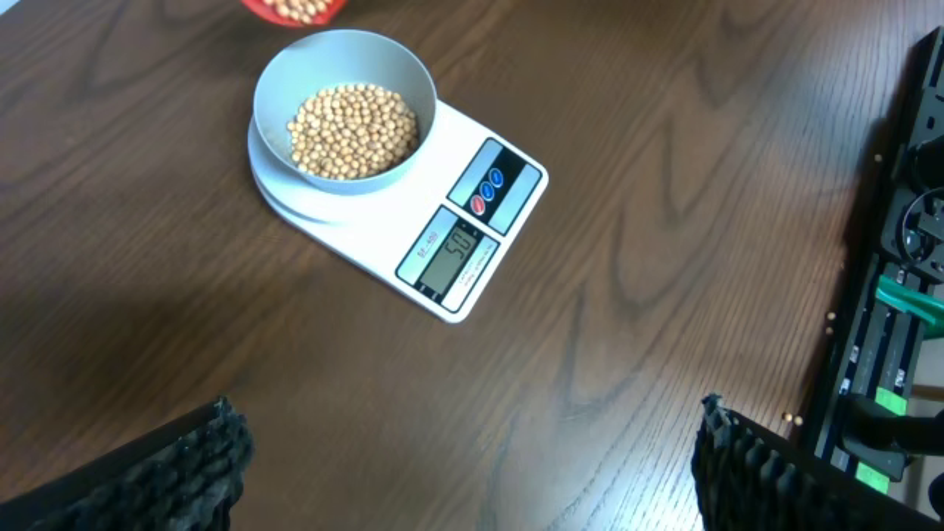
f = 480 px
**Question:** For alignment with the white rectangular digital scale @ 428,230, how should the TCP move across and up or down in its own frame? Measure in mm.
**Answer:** 36 to the left, then 64 down

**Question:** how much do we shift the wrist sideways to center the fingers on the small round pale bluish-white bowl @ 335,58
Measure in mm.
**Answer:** 103 to the left

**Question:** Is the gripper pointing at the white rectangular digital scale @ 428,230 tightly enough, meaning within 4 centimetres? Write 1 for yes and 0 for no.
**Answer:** 0

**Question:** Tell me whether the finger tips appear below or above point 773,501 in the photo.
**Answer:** above

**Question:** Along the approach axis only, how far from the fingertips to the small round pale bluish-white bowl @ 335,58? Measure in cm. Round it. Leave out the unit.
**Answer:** 31

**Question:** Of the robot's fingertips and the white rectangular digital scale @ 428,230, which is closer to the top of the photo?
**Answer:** the white rectangular digital scale @ 428,230

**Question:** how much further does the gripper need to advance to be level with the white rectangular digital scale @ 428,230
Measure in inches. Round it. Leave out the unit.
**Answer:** 11

